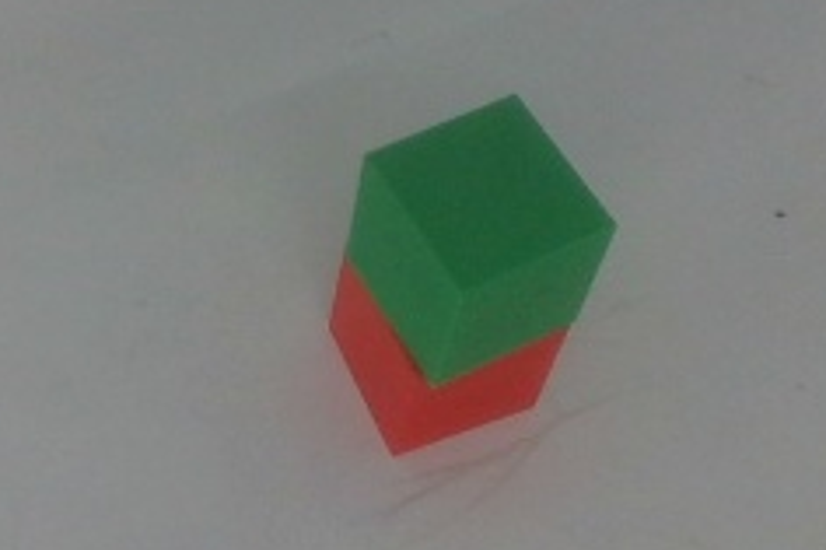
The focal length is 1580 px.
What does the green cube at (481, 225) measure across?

Approximately 66 millimeters.

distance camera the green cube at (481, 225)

Approximately 406 millimeters.

